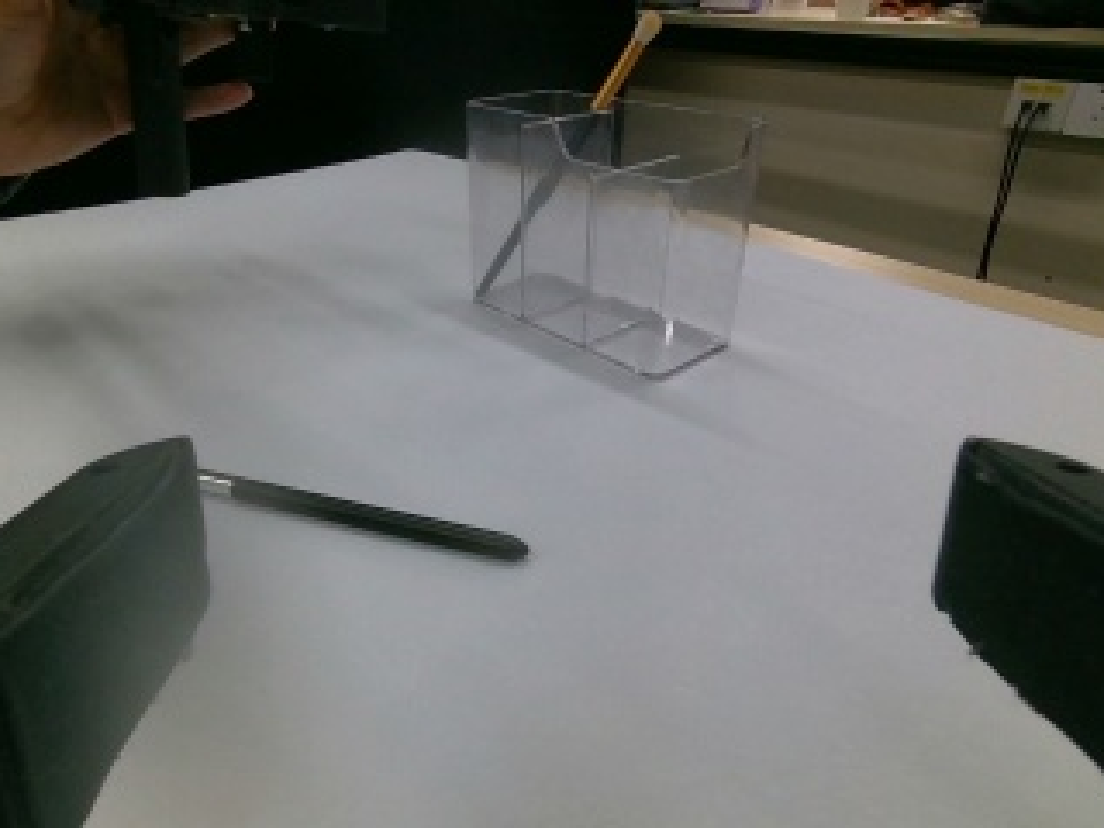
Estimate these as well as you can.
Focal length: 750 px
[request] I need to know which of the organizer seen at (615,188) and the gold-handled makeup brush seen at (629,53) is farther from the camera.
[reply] gold-handled makeup brush
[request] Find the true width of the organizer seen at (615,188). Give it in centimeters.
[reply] 13.5
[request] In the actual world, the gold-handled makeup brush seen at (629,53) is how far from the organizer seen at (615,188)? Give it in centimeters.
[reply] 9.2
